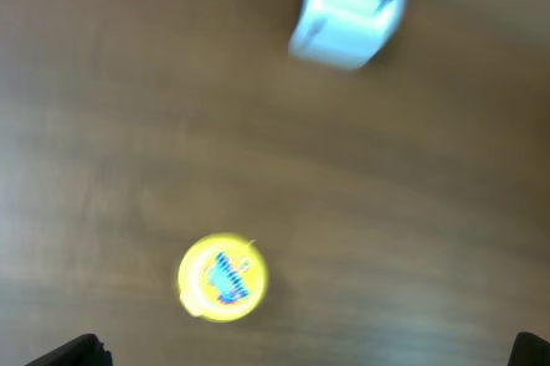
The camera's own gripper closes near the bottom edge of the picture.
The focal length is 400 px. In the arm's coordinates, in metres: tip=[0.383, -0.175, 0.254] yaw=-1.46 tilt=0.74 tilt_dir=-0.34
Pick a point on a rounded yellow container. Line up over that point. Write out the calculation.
Rounded yellow container: at (221, 278)
Where the gripper would land: (203, 316)
Error right in the image ≈ 0.009 m
Error up in the image ≈ 0.024 m
Image right, in the arm's axes = (cos(yaw), sin(yaw)) = (cos(-1.46), sin(-1.46)) = (0.111, -0.994)
Image up, in the arm's axes = (-sin(yaw), cos(yaw)) = (0.994, 0.111)
Move = error right · image right + error up · image up = 0.009 · (0.111, -0.994) + 0.024 · (0.994, 0.111) = (0.025, -0.006) m
New position = tip + move = (0.383, -0.175) + (0.025, -0.006) = (0.408, -0.181) m
Length of the move = √(0.025² + (-0.006)²) = 0.026 m
Lined up before moving (within 0.02 m)? 0.026 ≥ 0.02, so no
